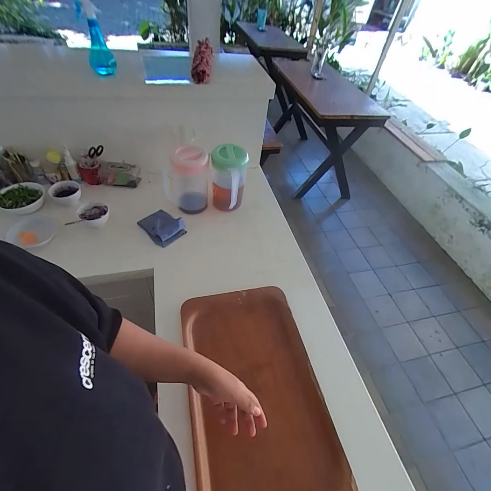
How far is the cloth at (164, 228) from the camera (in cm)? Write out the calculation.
Endpoints: (150, 238), (181, 217)
Physical span ≈ 13.4 cm
Span in the image = sqrt((181 - 150)^2 + (238 - 217)^2) = 37 px
Focal length ≈ 270 px
Distance from the camera = focal length * physical span / span in the image = 270 * 13.4 / 37 = 97.8 cm
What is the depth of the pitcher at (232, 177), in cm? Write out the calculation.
Endpoints: (229, 143), (229, 211)
Physical span ≈ 25.2 cm
Span in the image = 211 - 143 = 68 px
Distance from the camera = focal length * physical span / span in the image = 270 * 25.2 / 68 = 100.1 cm
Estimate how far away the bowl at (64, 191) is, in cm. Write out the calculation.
Endpoints: (48, 192), (81, 192)
Physical span ≈ 12.4 cm
Span in the image = 81 - 48 = 33 px
Distance from the camera = focal length * physical span / span in the image = 270 * 12.4 / 33 = 101.5 cm
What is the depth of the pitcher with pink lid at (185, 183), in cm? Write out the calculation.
Endpoints: (190, 144), (187, 213)
Physical span ≈ 25.8 cm
Span in the image = sqrt((190 - 187)^2 + (213 - 144)^2) = 69 px
Distance from the camera = focal length * physical span / span in the image = 270 * 25.8 / 69 = 101.0 cm
